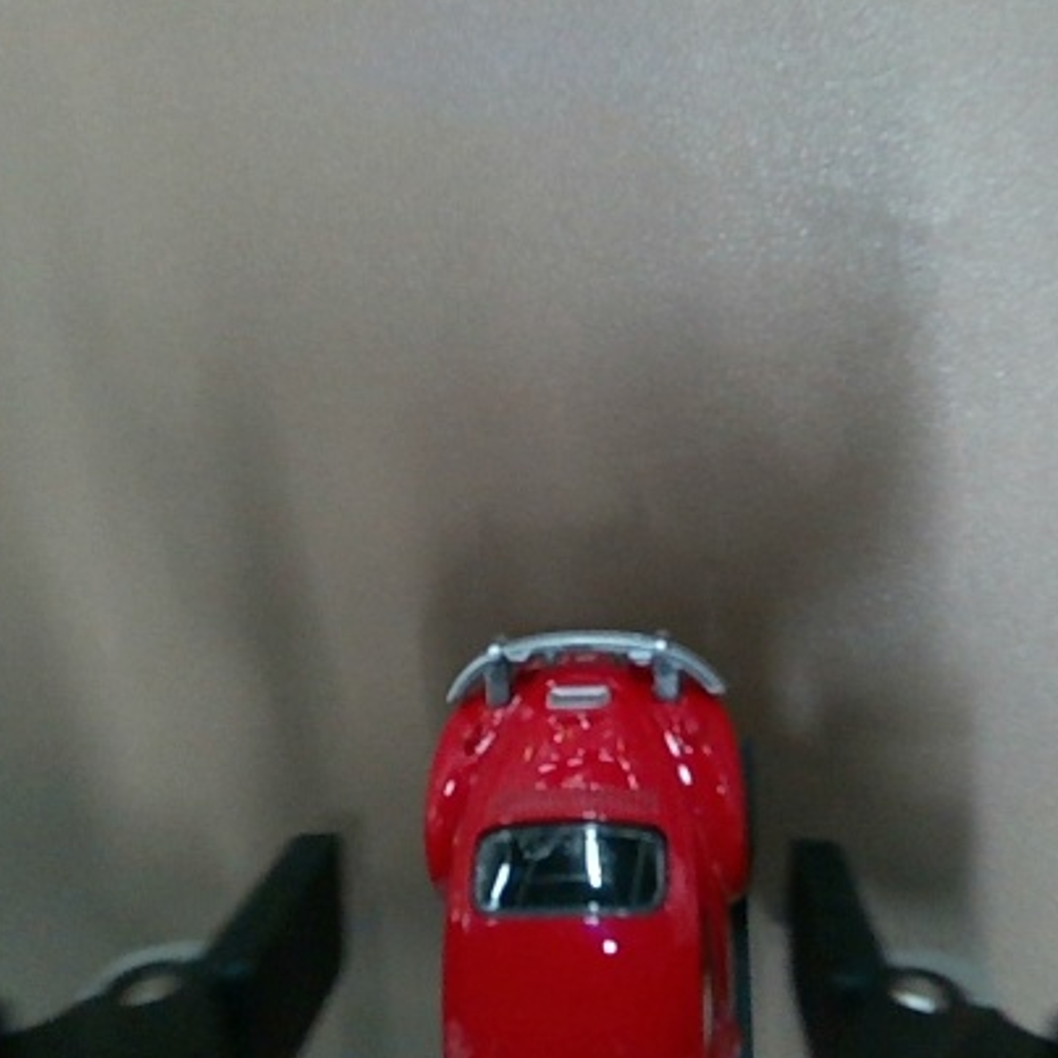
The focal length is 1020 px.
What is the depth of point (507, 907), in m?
0.12
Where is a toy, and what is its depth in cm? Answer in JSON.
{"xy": [586, 802], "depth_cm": 12.4}
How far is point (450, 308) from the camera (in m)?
0.15
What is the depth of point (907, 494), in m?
0.15
